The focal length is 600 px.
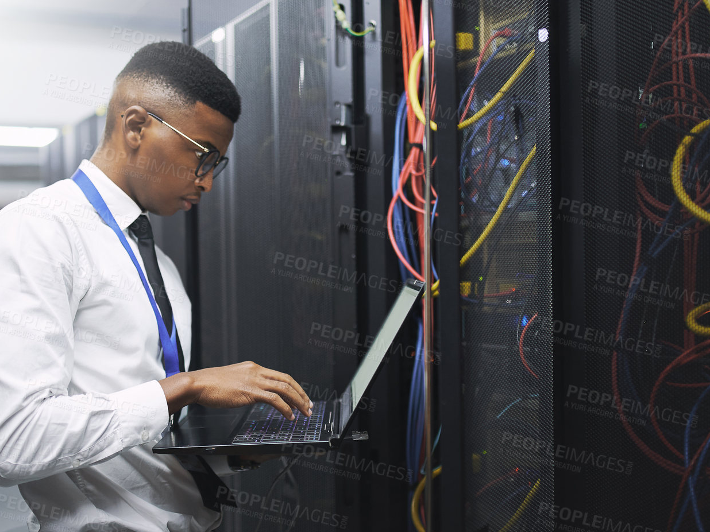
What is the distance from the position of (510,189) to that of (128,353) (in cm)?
76

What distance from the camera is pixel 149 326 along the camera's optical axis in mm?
1098

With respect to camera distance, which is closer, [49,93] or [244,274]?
[244,274]

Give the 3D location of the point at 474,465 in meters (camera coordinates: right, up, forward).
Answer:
(0.23, -0.38, 1.16)

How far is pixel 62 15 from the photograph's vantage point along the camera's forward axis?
3.38 m

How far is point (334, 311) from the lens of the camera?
1.62 metres

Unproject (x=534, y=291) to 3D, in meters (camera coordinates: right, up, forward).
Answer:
(0.32, -0.05, 1.08)

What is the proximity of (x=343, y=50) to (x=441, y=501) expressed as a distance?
44.0 inches

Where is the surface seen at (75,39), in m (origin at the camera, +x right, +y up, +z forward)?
(-1.63, 1.32, 3.53)

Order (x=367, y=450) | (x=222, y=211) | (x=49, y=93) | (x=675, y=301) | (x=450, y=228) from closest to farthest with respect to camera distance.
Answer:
(x=675, y=301), (x=450, y=228), (x=367, y=450), (x=222, y=211), (x=49, y=93)

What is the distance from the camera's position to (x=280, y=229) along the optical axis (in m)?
1.77

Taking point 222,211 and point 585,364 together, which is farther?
point 222,211

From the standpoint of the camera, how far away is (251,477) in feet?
5.87

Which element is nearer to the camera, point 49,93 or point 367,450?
point 367,450

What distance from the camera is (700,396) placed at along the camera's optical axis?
0.91 meters

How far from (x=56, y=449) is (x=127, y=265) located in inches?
14.2

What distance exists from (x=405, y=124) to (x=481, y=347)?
0.69 meters

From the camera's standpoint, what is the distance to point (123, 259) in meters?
1.11

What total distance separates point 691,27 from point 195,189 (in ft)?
3.00

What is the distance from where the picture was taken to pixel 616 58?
100 centimetres

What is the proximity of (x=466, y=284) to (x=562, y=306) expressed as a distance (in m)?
0.19

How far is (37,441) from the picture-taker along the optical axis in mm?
859

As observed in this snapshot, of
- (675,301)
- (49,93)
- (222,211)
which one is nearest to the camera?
(675,301)
